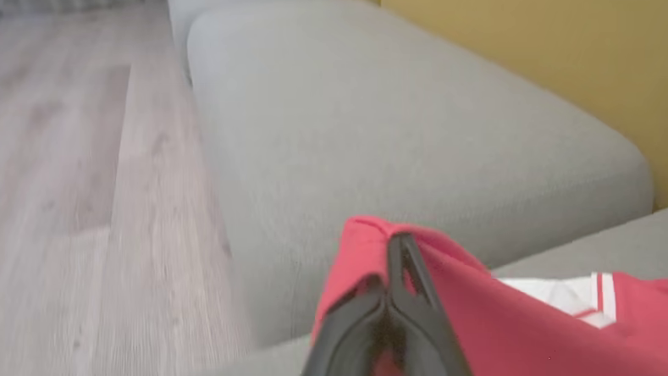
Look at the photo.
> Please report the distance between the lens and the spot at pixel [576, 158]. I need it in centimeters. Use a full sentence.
The spot at pixel [576, 158] sits 50.2 cm from the camera.
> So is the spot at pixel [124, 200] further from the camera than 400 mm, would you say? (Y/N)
Y.
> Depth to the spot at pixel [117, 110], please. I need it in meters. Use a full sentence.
The camera sees the spot at pixel [117, 110] at a depth of 1.532 m.
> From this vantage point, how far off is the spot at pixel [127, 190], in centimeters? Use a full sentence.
The range from the camera to the spot at pixel [127, 190] is 111.9 cm.
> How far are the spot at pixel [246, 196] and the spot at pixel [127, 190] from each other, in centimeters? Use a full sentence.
The vector from the spot at pixel [246, 196] to the spot at pixel [127, 190] has a length of 74.6 cm.
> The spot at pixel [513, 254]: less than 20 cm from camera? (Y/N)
N.
